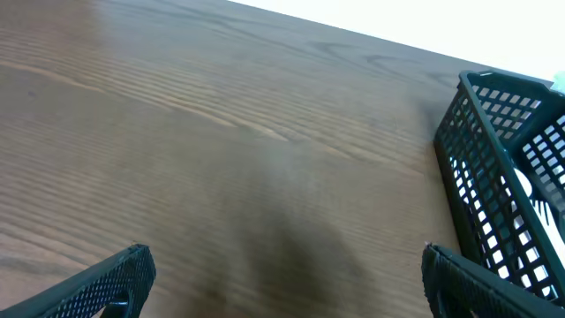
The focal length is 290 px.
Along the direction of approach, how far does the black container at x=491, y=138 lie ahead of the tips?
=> 6.0 in
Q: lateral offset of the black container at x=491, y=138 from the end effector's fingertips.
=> 6.9 in to the right
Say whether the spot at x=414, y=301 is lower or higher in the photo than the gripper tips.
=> lower
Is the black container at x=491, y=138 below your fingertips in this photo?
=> no
